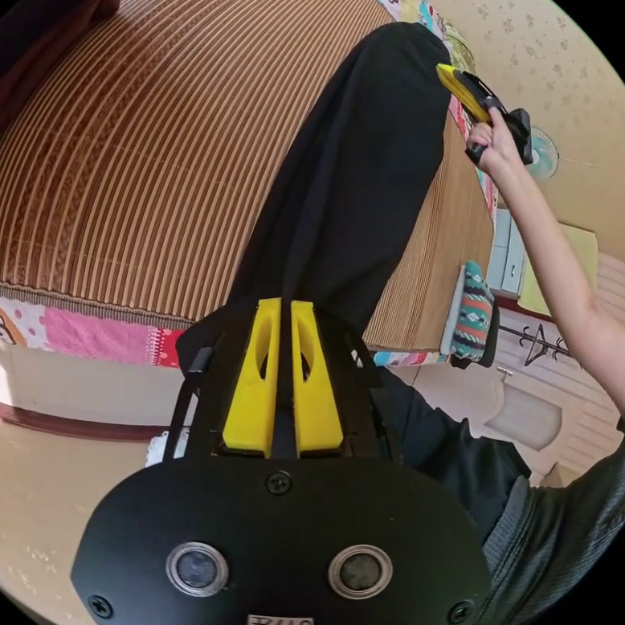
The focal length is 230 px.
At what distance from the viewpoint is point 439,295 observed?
0.695m

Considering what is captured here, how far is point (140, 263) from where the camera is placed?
0.199 m

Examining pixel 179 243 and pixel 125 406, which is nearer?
pixel 179 243

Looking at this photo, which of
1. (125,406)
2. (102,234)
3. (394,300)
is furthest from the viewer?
(125,406)

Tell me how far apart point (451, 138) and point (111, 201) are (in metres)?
0.921

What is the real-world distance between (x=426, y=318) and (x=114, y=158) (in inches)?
31.16

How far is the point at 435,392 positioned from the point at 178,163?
3.216 meters

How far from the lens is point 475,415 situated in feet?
7.122

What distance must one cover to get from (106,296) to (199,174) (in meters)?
0.176

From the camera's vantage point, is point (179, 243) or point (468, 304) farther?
point (468, 304)

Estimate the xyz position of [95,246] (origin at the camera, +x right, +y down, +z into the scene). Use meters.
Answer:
(-0.228, -0.069, 0.160)

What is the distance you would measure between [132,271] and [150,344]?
9.5cm

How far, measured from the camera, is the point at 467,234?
2.553 ft

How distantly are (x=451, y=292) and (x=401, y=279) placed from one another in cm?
43.2

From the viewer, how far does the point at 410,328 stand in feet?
1.944

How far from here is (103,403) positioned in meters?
0.664

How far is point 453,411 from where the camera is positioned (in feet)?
7.825

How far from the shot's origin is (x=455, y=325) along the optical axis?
841 millimetres

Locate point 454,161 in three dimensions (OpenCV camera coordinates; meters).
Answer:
(0.501, -0.506, 0.583)

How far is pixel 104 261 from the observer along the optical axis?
0.172 meters

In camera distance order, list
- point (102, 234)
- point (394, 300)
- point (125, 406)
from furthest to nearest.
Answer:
point (125, 406)
point (394, 300)
point (102, 234)

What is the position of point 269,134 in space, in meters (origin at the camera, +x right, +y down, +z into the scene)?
(-0.052, -0.237, 0.240)
